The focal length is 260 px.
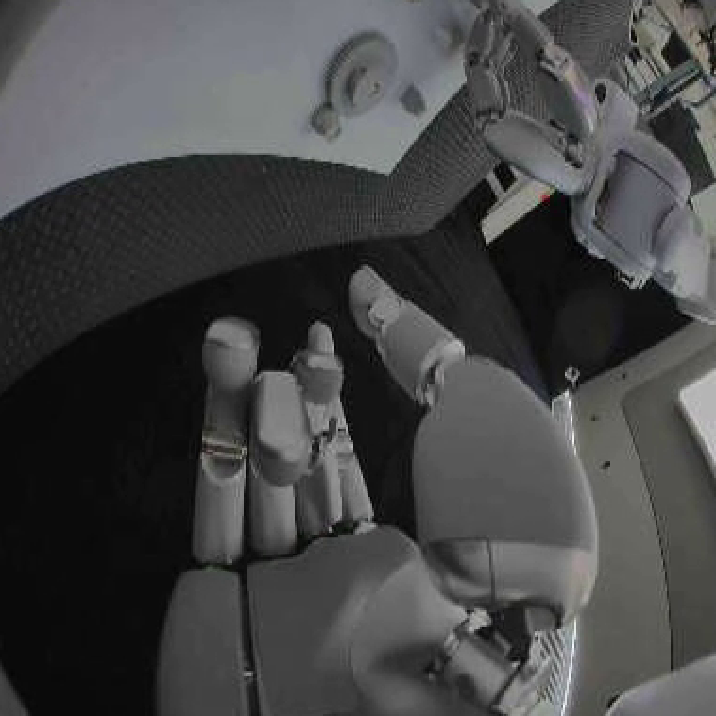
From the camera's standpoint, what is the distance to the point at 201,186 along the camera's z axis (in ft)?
0.529

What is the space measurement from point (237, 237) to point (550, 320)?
2.883m

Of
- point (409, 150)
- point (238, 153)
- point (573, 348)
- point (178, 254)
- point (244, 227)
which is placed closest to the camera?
point (238, 153)

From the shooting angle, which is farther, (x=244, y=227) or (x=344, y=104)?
(x=244, y=227)

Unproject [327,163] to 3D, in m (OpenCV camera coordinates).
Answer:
(-0.033, -0.163, 0.238)

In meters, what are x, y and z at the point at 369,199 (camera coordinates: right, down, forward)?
(0.015, -0.193, 0.361)

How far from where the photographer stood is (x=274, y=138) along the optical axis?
0.564 feet

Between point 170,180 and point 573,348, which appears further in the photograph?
point 573,348

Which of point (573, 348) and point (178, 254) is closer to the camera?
point (178, 254)

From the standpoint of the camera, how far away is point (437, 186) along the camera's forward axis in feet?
1.515

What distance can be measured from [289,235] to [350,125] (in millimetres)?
138

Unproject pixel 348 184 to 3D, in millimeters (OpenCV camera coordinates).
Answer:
(-14, -176, 296)

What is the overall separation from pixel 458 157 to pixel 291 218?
326 millimetres

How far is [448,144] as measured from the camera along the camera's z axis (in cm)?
33.7

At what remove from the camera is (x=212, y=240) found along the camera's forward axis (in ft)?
0.718

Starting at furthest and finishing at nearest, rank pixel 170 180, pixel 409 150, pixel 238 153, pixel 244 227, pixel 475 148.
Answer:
pixel 475 148, pixel 409 150, pixel 244 227, pixel 238 153, pixel 170 180

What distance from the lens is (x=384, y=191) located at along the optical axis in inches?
14.46

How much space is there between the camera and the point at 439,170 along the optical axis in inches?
15.90

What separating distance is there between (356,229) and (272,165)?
24.1 cm

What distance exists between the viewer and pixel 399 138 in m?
0.266

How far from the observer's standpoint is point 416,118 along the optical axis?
0.245 m

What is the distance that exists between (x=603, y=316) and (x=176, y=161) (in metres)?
3.080

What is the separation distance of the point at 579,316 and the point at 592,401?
0.761 meters
